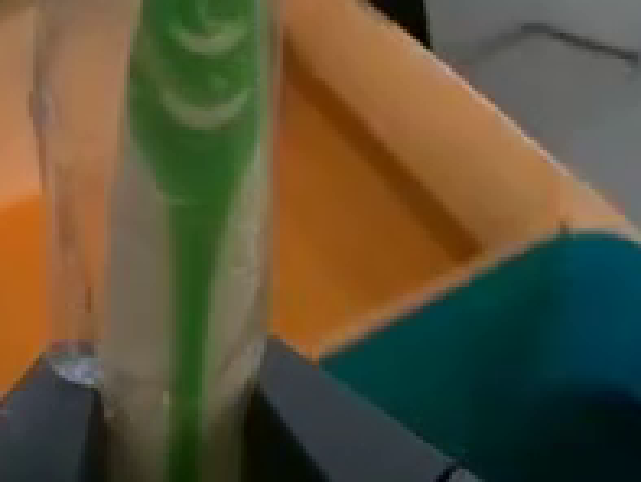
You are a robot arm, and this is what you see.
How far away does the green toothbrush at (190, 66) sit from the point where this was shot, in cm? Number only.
7.7

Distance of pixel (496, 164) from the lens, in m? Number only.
0.295

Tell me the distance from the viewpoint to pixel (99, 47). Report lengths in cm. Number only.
7.7

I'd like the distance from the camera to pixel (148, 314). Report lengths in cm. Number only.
8.4

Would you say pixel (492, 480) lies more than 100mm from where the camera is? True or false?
true

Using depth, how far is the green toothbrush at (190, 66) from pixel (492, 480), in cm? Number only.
22.5

